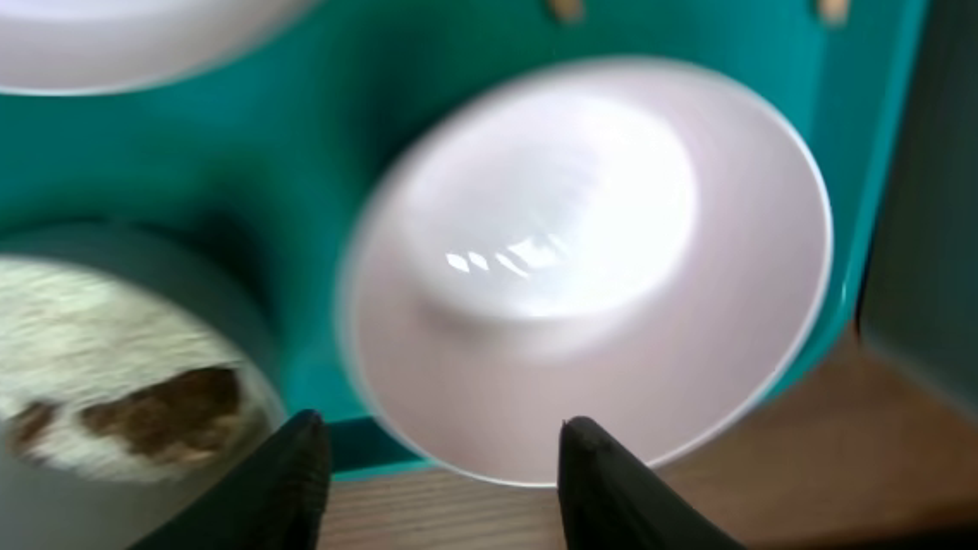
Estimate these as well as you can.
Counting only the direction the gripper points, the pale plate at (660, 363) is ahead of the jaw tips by 2.5 in.
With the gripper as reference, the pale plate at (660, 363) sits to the right.
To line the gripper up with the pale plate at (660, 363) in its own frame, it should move 2.6 in right and 1.3 in down.
